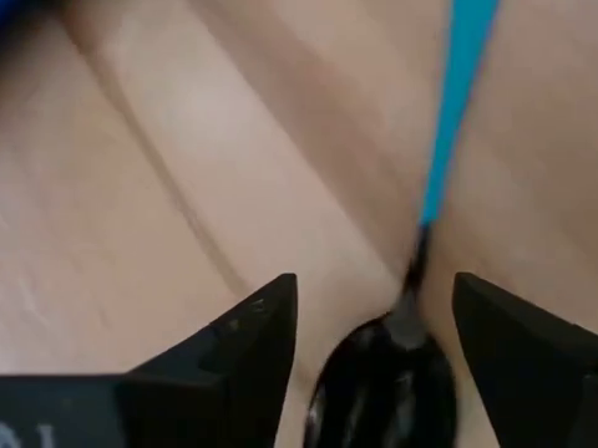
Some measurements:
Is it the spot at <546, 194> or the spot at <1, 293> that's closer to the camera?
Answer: the spot at <546, 194>
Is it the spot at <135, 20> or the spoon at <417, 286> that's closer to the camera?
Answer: the spoon at <417, 286>
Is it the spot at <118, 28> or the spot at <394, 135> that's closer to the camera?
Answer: the spot at <394, 135>
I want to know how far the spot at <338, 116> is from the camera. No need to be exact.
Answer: 13cm
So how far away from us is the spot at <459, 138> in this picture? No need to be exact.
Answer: 12cm
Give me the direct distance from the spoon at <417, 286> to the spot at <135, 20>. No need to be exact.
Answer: 15cm
